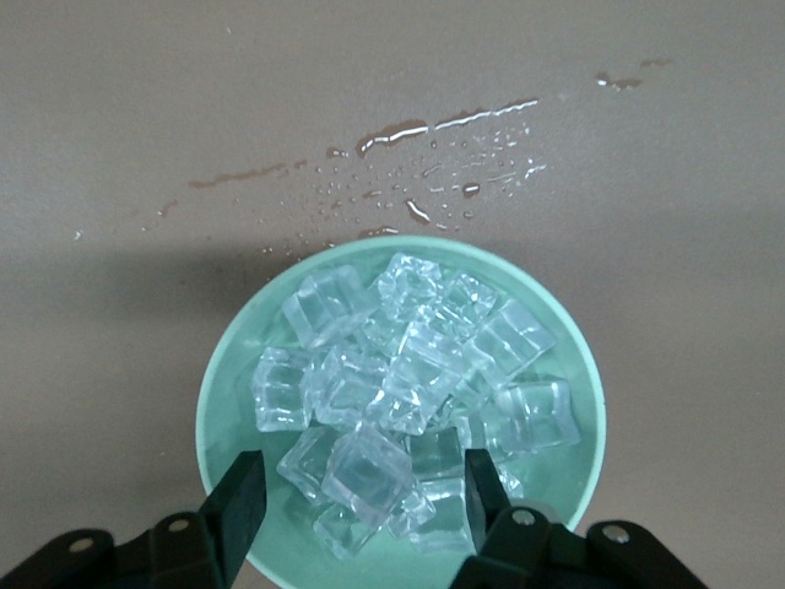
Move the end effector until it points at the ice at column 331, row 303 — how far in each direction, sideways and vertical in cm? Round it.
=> 1 cm to the left and 6 cm up
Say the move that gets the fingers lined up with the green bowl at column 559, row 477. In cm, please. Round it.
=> 7 cm to the right and 0 cm down
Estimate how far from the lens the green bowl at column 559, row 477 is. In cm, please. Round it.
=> approx. 17 cm
